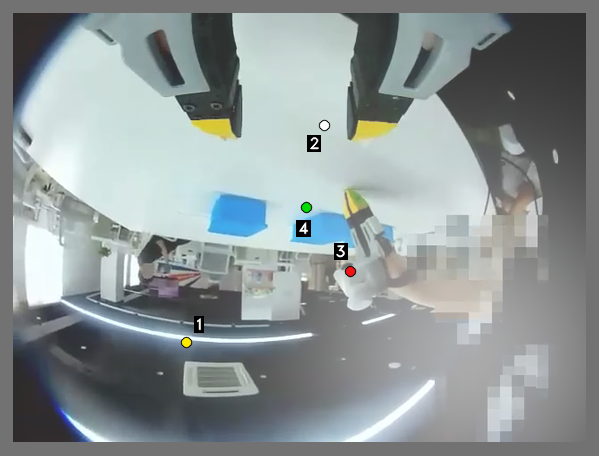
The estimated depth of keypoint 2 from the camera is 184 millimetres.
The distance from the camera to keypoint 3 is 276 millimetres.
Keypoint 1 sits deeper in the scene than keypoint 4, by 2284 millimetres.
